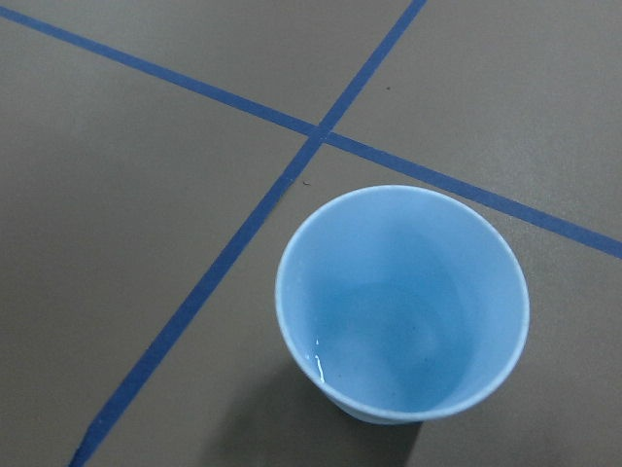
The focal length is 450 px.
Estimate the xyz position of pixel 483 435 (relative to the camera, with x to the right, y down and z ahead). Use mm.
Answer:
(73, 86, 189)

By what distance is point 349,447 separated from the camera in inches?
7.46

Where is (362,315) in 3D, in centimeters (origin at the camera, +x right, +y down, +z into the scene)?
(2.5, 4.0, 21.4)

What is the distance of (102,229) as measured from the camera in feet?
0.828

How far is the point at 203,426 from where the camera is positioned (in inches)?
7.73

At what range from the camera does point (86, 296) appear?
0.231 metres

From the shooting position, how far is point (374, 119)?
285 millimetres

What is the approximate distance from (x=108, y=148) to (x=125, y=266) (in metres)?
0.089

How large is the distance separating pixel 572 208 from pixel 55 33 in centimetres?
38.5

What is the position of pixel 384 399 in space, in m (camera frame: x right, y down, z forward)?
(0.032, 0.073, 0.195)

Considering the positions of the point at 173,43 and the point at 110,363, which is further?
the point at 173,43

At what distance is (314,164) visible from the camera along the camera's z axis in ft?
0.882

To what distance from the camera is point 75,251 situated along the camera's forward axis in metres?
0.246

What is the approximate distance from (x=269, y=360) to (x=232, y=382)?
0.063ft

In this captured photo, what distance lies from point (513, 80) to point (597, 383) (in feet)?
0.640

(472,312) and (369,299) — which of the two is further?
(369,299)

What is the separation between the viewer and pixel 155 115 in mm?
297

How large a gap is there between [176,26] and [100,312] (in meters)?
0.232

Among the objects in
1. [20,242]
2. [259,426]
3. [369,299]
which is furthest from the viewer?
[20,242]

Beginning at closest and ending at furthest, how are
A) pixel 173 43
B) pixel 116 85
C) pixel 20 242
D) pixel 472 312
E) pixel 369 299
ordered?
pixel 472 312
pixel 369 299
pixel 20 242
pixel 116 85
pixel 173 43

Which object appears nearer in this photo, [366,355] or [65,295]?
[366,355]

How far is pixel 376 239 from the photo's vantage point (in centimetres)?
18.5

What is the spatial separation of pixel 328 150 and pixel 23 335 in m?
0.191
